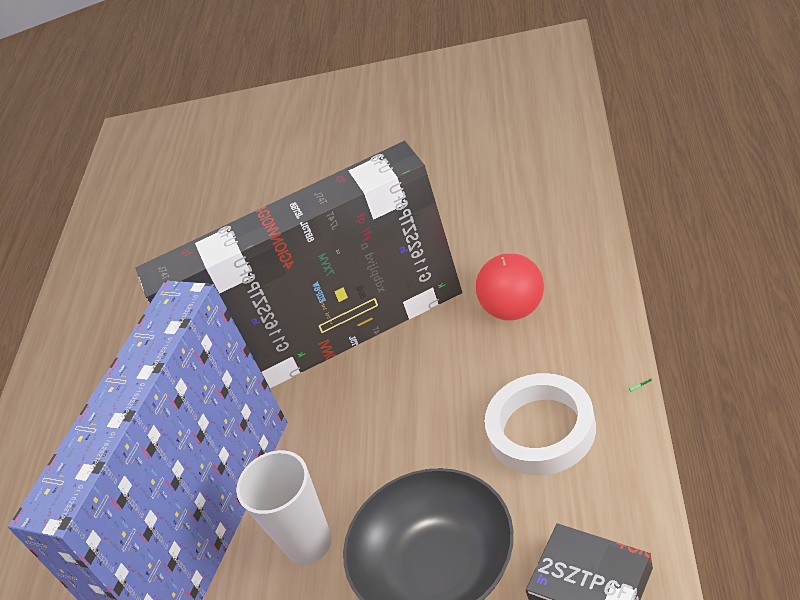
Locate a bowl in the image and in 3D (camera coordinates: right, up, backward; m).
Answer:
(429,539), at (0.027, -0.221, -0.949)

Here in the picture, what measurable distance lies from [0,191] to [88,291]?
2095 millimetres

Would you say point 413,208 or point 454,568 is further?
point 413,208

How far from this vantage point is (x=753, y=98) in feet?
8.631

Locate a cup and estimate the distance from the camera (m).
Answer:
(293, 519), 0.906 m

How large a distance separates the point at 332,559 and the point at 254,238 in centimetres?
32.0

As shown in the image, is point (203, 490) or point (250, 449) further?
point (250, 449)

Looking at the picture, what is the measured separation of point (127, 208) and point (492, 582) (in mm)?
818

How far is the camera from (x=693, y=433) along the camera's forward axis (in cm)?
198.7

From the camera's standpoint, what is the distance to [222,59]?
3.453 metres

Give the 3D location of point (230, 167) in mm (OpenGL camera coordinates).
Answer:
(-240, 187, -1453)

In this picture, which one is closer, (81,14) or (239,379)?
(239,379)

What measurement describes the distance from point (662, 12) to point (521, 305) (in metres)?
2.195

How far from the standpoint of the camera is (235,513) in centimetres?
101.1

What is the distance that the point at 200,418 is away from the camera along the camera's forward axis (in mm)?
943

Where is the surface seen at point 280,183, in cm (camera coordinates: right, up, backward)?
(-16.2, 15.8, -139.7)

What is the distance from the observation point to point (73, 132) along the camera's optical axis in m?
3.365

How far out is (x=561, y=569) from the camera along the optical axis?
2.854 ft

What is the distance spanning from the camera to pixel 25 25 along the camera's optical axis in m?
3.988
